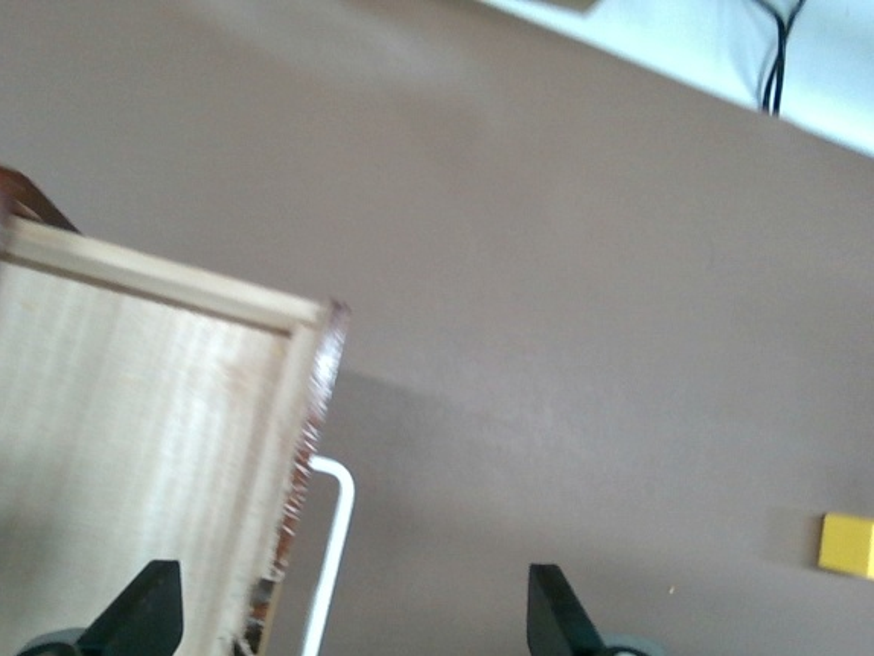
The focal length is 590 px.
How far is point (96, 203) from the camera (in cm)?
45.3
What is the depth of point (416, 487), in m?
0.485
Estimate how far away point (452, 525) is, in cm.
48.8
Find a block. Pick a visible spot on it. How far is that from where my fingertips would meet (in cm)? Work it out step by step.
Where the fingertips would meet: at (354, 594), depth ≈ 16.4 cm
Block: at (848, 533), depth ≈ 55.5 cm
Forward = object depth - fingertip depth = 55.5 - 16.4 = 39.1 cm
Right of the fingertips ≈ 44.4 cm
Down from the fingertips ≈ 9.1 cm
Total distance = √(forward² + right² + down²) = √(39.1² + 44.4² + 9.1²) = 59.9 cm
